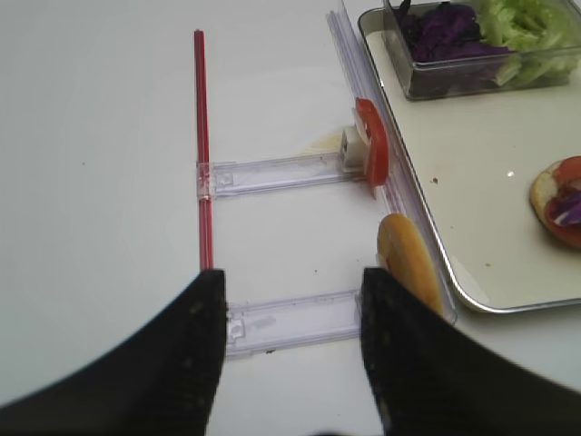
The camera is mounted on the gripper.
> Under 19 centimetres from my fingertips to the red strip located at column 204, row 203? True or false?
False.
